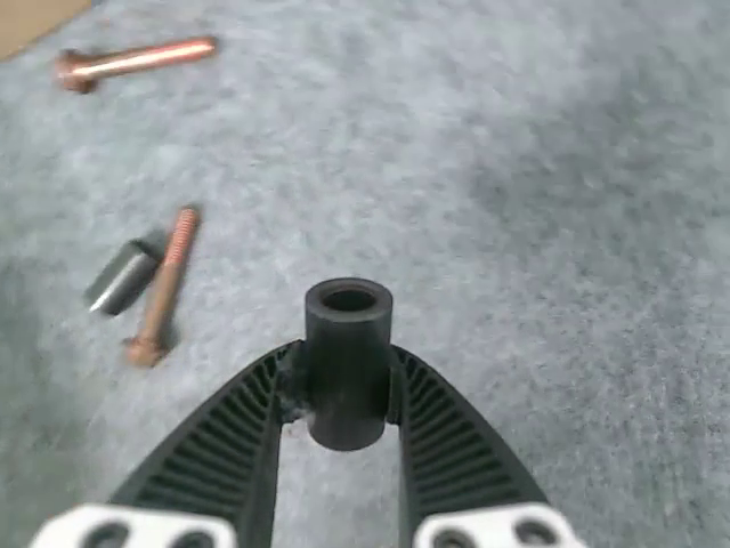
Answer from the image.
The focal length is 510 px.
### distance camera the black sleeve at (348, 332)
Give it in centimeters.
About 10.9 centimeters from the camera.

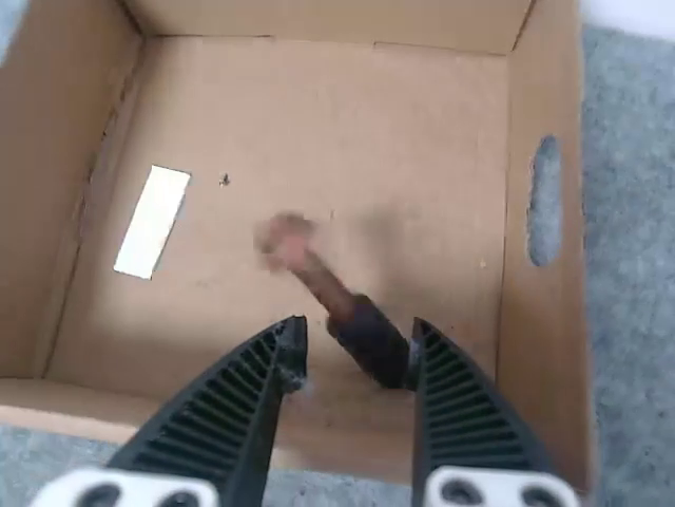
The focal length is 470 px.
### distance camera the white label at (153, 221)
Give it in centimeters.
About 20.9 centimeters from the camera.

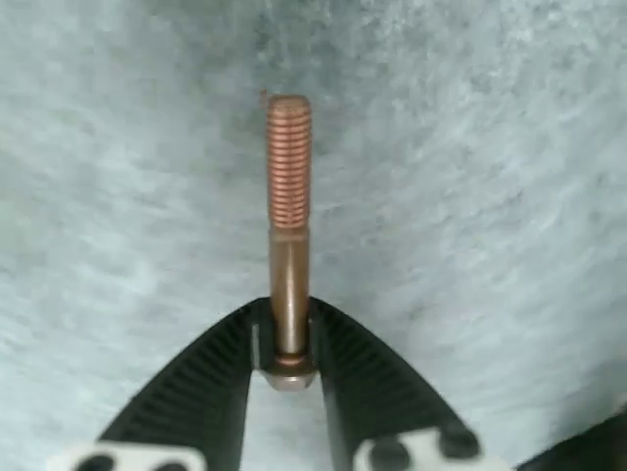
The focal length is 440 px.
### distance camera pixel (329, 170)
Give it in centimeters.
About 15.9 centimeters from the camera.

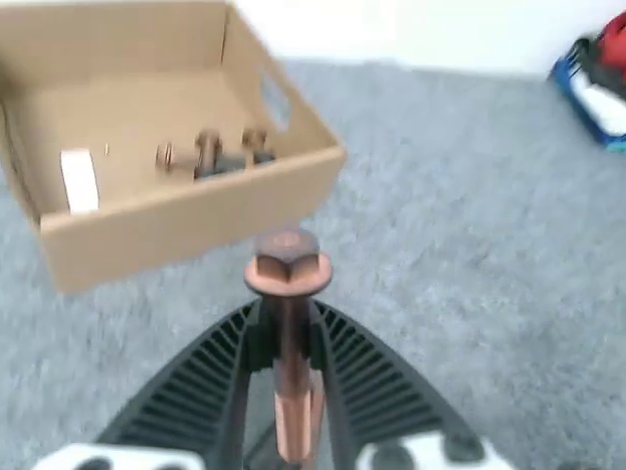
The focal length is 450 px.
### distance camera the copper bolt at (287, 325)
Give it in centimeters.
About 11.7 centimeters from the camera.

